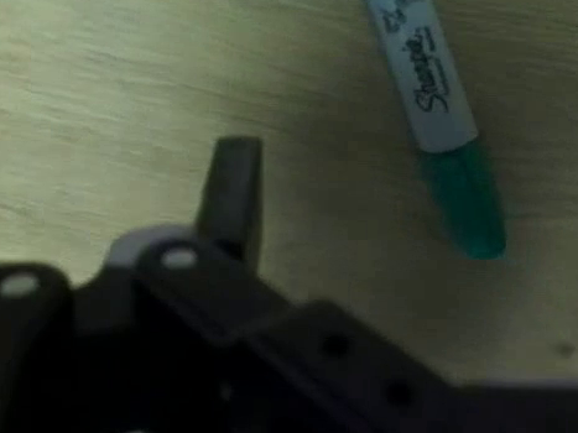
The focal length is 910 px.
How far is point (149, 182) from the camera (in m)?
0.343
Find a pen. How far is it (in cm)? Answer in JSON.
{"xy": [399, 0], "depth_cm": 29.3}
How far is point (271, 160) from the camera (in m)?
0.337
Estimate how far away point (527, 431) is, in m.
0.079
